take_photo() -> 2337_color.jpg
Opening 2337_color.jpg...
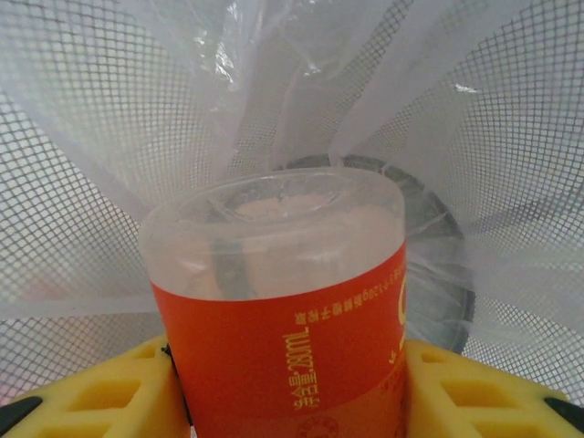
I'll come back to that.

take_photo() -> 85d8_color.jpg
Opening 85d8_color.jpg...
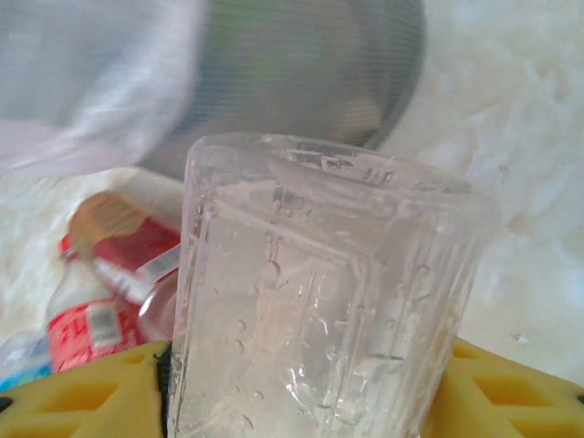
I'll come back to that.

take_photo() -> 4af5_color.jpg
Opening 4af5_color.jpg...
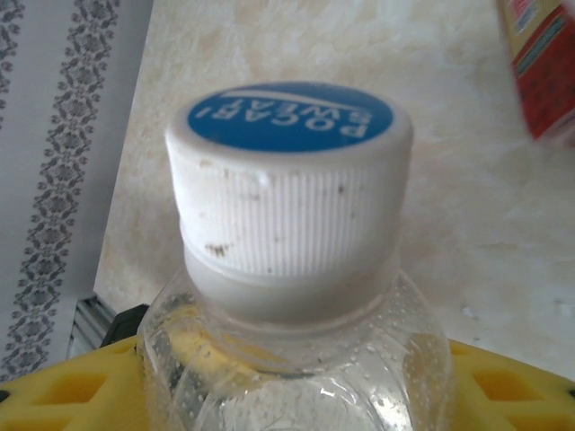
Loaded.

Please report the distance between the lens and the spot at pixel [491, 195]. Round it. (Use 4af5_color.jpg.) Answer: 0.23 metres
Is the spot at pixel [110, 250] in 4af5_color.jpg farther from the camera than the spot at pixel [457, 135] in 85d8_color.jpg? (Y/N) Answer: Y
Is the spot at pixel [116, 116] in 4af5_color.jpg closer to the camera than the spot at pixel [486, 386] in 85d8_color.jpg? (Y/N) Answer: N
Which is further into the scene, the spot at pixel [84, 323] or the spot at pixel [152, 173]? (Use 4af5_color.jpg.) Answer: the spot at pixel [84, 323]
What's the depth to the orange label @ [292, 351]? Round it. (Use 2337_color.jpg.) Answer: 0.06 metres
